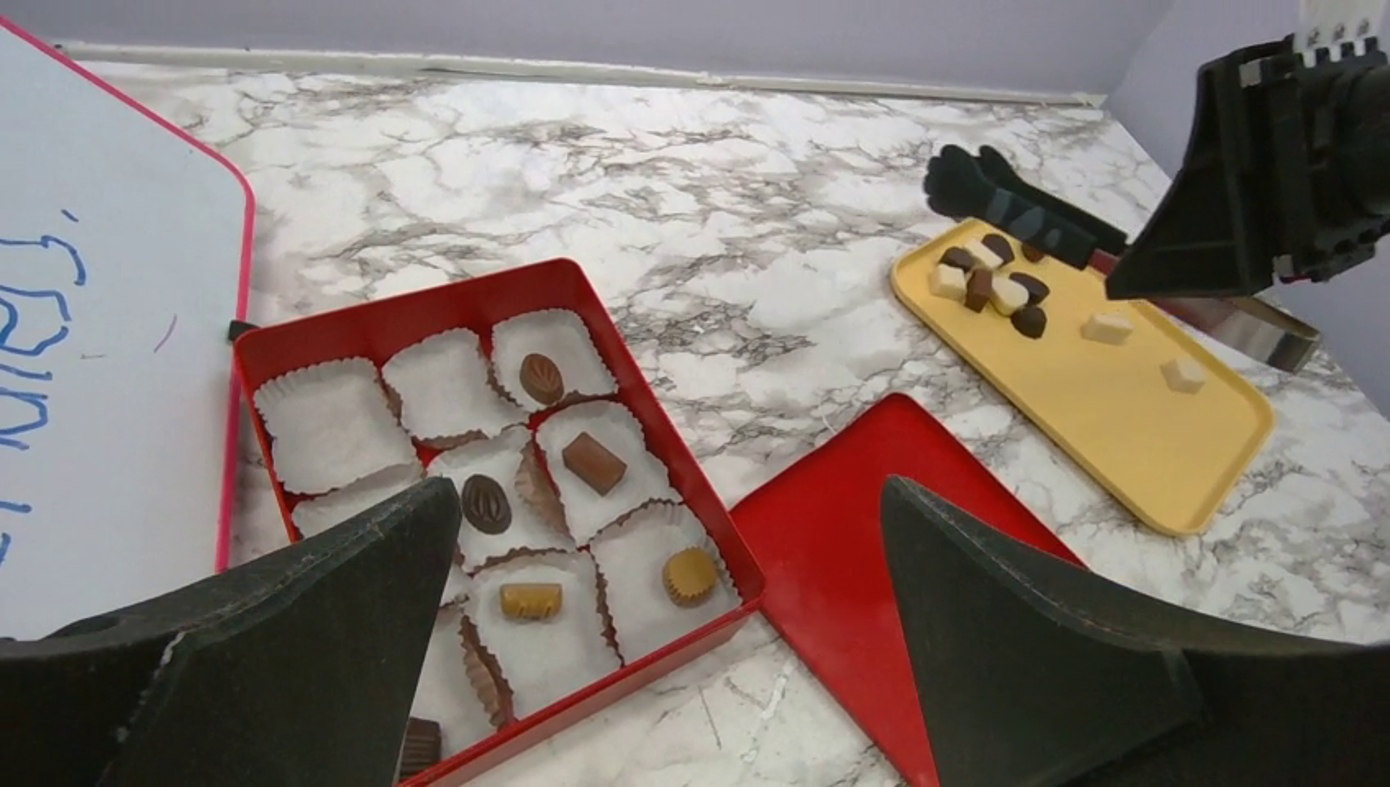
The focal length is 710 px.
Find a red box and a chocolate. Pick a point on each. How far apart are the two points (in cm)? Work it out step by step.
Red box: at (374, 328), depth ≈ 41.8 cm
Chocolate: at (590, 459), depth ≈ 42.2 cm
Offset across the image ≈ 14.9 cm
Depth offset = 42.2 - 41.8 = 0.4 cm
Distance = sqrt(offset across the image^2 + depth offset^2) = sqrt(14.9^2 + 0.4^2) = 14.9 cm
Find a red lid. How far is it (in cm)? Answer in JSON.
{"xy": [808, 517], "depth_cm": 45.4}
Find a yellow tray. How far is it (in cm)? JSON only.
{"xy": [1166, 443], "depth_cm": 56.9}
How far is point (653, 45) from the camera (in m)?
0.699
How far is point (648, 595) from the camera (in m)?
0.397
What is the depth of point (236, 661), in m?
0.077
